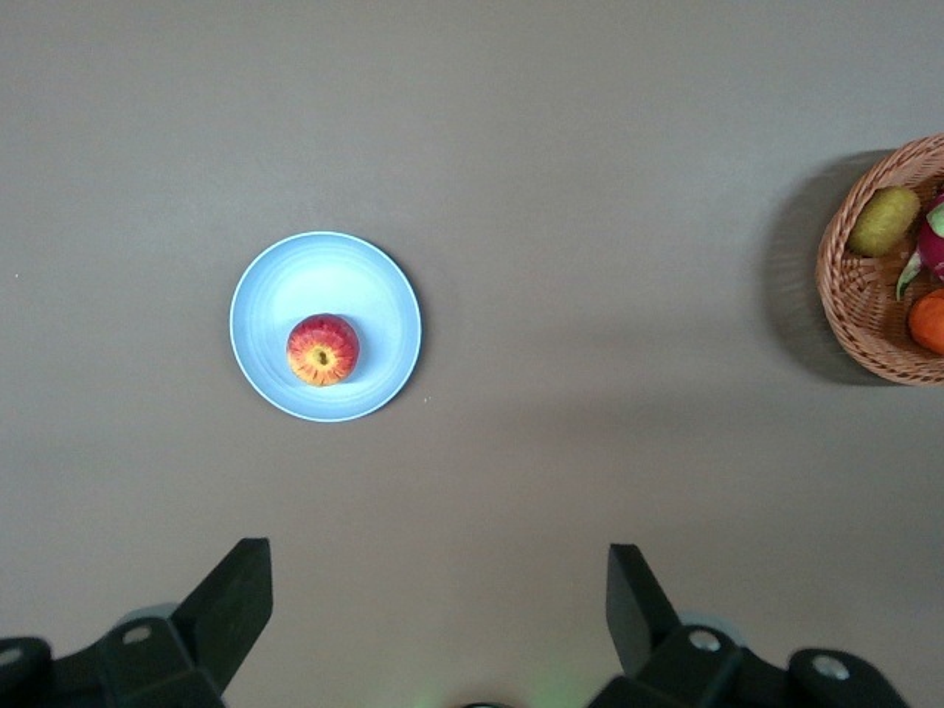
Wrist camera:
Query: If a camera's view just spans the small red apple near (322, 350), would the blue plate near (319, 272) at that same distance fit inside it too?
Result: no
Query: Is a small cleared corner of the counter enough for the blue plate near (319, 272) if it's enough for the small red apple near (322, 350)?
Result: no
Query: To centre the oval wicker basket near (866, 317) in the next shot, should the wrist yaw right or left?
Result: right
